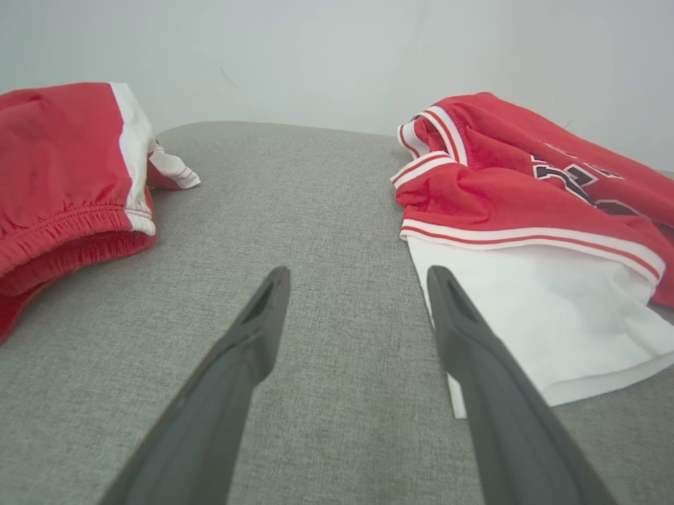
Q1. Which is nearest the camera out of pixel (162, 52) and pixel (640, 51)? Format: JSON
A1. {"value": "pixel (640, 51)"}

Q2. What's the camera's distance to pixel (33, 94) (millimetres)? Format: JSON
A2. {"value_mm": 231}

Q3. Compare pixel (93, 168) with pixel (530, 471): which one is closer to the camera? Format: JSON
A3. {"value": "pixel (530, 471)"}

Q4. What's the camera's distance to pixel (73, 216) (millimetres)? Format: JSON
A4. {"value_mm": 191}

